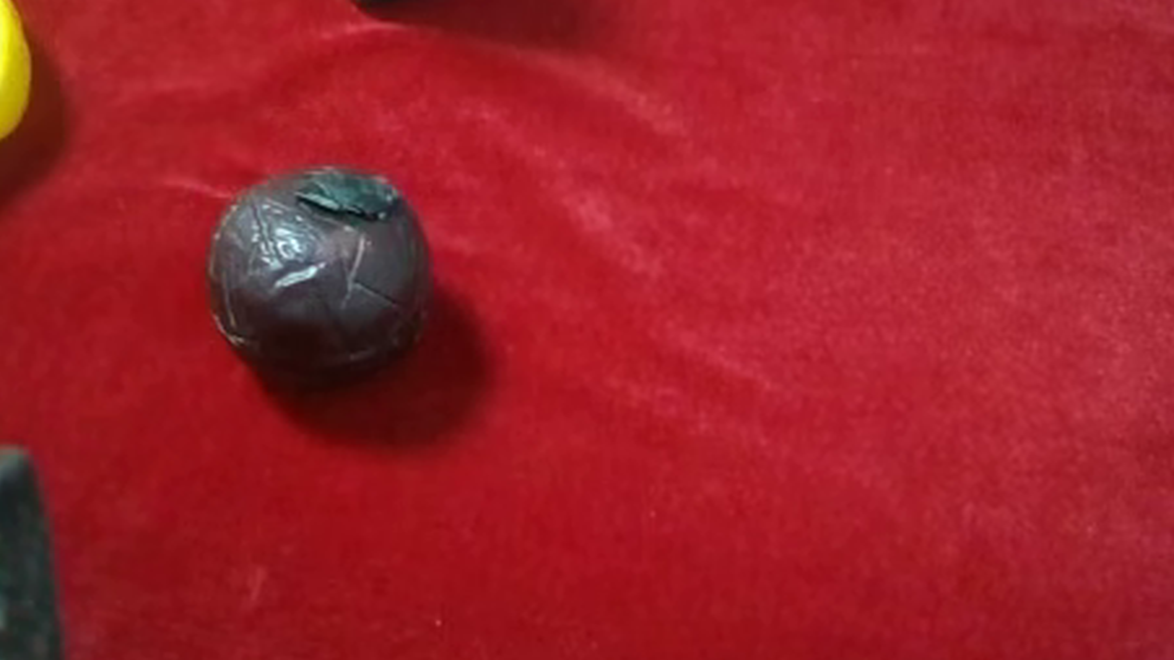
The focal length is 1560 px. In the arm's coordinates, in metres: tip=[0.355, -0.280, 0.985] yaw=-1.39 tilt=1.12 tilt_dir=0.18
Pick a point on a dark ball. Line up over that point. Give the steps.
Dark ball: at (315, 276)
Going straight down, the gripper lands: below the image
Gap right in the image ≈ -0.073 m
Gap up in the image ≈ 0.181 m
Image right, in the arm's axes = (cos(yaw), sin(yaw)) = (cos(-1.39), sin(-1.39)) = (0.180, -0.984)
Image up, in the arm's axes = (-sin(yaw), cos(yaw)) = (0.984, 0.180)
Move = gap right · image right + gap up · image up = -0.073 · (0.180, -0.984) + 0.181 · (0.984, 0.180) = (0.165, 0.104) m
Goal = tip + move = (0.355, -0.280) + (0.165, 0.104) = (0.520, -0.176) m
Distance to move = √(0.165² + 0.104²) = 0.195 m
Lined up before moving (within 0.02 m)? 0.195 ≥ 0.02, so no
